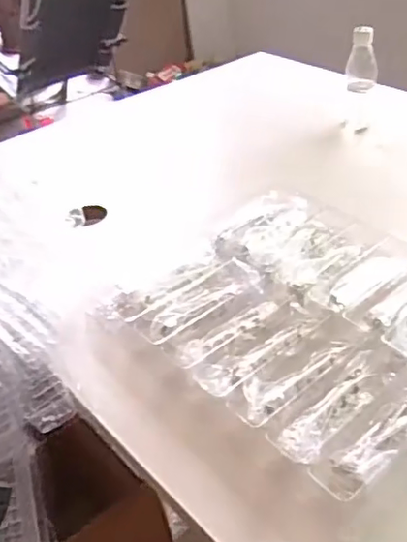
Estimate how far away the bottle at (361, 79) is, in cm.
101.9
